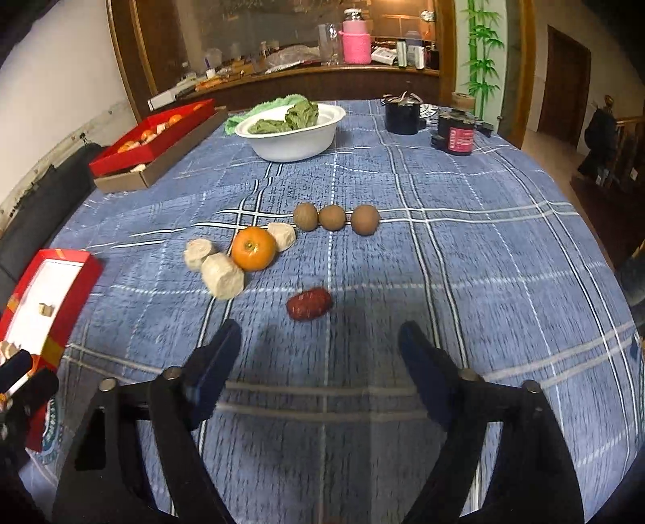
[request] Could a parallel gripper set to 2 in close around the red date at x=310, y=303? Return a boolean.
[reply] True
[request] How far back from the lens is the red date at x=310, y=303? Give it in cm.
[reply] Depth: 14.8 cm.
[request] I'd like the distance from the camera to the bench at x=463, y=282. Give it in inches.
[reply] I'd say 6.2 in.
